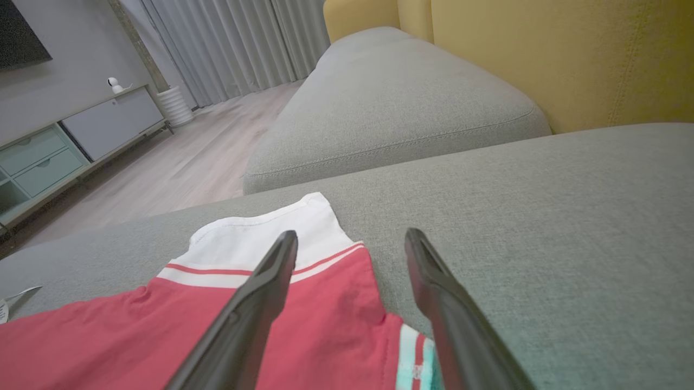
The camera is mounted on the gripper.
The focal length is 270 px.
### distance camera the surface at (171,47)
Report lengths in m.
about 3.032 m

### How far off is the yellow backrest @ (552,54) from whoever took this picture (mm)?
about 415 mm

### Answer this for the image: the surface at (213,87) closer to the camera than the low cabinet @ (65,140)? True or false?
false

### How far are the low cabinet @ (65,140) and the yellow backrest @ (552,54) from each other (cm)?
about 250.1 cm

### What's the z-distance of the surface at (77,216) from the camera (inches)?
about 59.1 in

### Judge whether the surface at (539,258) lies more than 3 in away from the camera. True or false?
true

